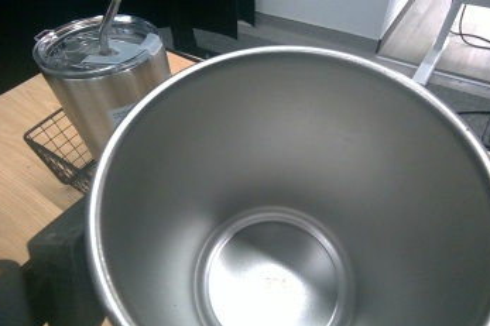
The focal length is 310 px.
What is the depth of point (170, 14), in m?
1.436
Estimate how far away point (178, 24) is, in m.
1.465
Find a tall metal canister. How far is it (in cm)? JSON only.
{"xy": [103, 69], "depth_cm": 19.8}
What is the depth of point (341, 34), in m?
1.679
